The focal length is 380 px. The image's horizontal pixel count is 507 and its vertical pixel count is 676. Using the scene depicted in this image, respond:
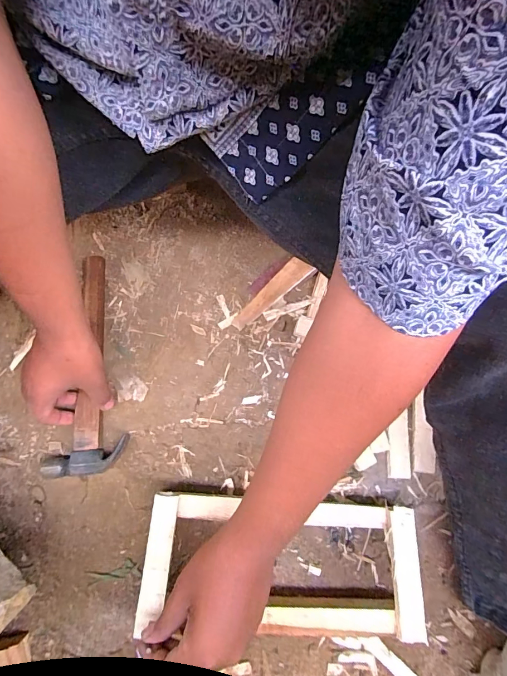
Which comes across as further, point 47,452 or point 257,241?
point 257,241

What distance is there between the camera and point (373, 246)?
20.8 cm

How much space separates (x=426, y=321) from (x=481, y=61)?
12.1 cm

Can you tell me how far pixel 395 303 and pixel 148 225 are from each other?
448 mm

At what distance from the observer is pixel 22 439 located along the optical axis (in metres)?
0.47

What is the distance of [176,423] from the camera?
19.09 inches

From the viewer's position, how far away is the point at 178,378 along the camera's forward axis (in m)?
0.50

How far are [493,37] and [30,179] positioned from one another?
280mm

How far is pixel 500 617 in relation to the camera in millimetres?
404

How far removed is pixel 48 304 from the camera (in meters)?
0.34

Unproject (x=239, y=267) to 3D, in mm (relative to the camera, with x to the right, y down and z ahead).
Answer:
(-20, -104, 561)

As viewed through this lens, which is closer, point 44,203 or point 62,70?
point 62,70

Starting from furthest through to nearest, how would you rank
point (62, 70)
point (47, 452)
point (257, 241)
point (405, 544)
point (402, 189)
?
point (257, 241) → point (47, 452) → point (405, 544) → point (62, 70) → point (402, 189)

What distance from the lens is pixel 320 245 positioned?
1.010ft

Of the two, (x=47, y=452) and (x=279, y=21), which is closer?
(x=279, y=21)

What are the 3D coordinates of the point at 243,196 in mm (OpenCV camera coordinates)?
(-9, -121, 325)

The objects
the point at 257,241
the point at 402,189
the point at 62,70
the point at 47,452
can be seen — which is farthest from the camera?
the point at 257,241

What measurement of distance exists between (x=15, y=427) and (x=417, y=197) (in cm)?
50.2

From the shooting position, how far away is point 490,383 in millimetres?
268

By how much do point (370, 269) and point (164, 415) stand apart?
0.35 m

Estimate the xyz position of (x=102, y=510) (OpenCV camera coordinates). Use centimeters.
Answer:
(-17.8, 20.4, 44.9)

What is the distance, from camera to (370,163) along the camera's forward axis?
0.20 metres
